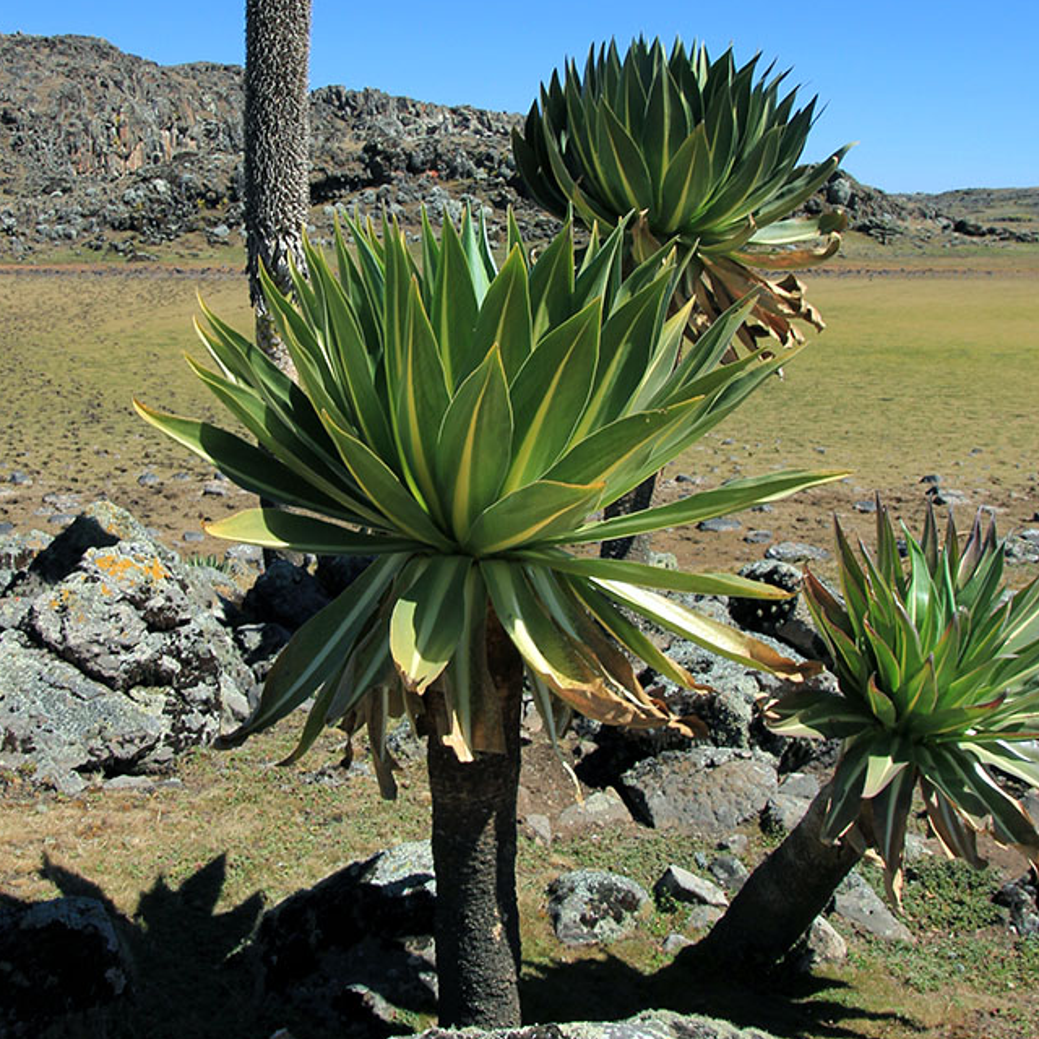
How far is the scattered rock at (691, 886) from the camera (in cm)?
626.6
